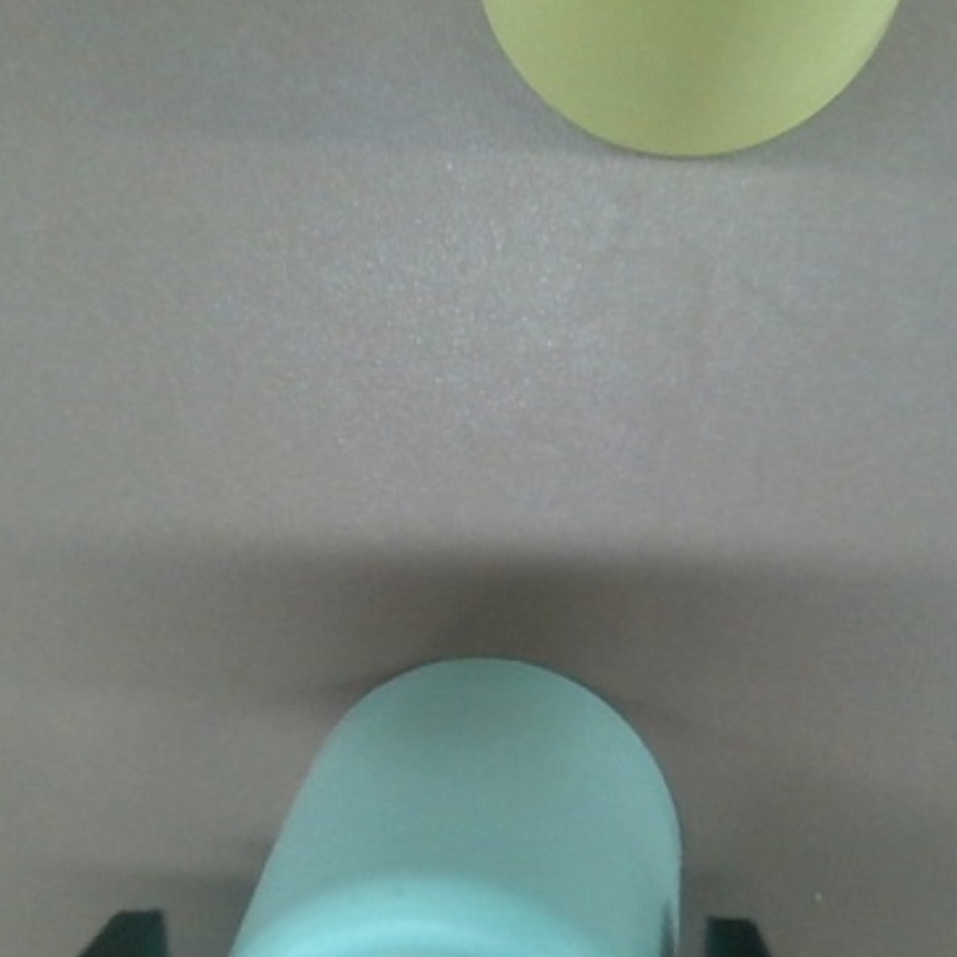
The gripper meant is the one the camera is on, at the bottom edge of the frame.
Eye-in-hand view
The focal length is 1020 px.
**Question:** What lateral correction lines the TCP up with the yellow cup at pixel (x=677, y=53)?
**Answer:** 3.5 centimeters to the right

